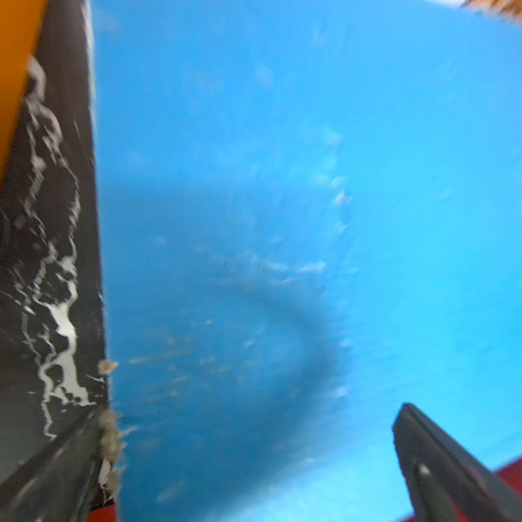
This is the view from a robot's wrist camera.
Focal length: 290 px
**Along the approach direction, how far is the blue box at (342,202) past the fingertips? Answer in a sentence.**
Along the gripper's pointing direction, the blue box at (342,202) lies ahead of the fingertips by 6.3 centimeters.

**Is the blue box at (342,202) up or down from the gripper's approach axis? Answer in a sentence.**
In the tool frame, the vertical direction toward the blue box at (342,202) is up.

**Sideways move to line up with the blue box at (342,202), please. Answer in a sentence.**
With respect to the gripper tips, the lateral displacement of the blue box at (342,202) is 3.9 centimeters right.

